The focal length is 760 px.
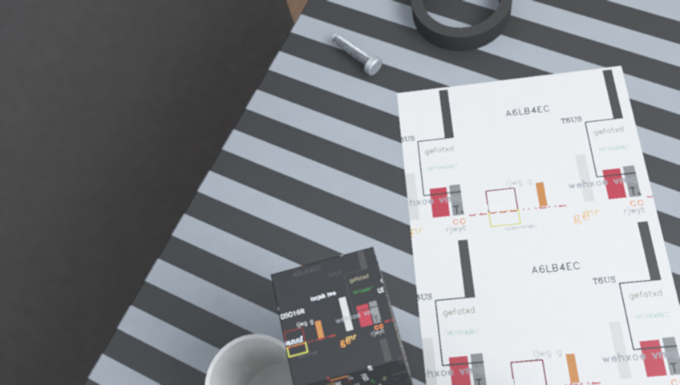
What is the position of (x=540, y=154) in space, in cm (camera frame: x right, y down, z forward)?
(18.1, -3.4, 68.8)

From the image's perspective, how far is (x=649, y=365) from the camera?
0.60m

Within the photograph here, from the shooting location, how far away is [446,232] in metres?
0.67

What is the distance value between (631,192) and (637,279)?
0.08 meters

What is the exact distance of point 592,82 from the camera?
27.90 inches

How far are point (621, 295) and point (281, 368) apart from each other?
290 millimetres

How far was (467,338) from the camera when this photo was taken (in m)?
0.63

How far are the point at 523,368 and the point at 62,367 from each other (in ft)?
2.65

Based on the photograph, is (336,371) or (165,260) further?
(165,260)

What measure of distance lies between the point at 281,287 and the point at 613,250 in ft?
1.06

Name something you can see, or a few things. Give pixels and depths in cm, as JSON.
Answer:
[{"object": "bolt", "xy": [358, 54], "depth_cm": 74.1}]

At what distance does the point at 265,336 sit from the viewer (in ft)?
1.82

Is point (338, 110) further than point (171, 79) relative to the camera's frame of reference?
No

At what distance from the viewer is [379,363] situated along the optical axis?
0.44m

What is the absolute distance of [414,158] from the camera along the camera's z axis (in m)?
0.70

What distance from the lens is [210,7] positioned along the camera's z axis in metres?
1.18

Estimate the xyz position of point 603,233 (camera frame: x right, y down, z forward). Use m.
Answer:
(0.225, 0.035, 0.651)

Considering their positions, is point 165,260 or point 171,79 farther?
point 171,79
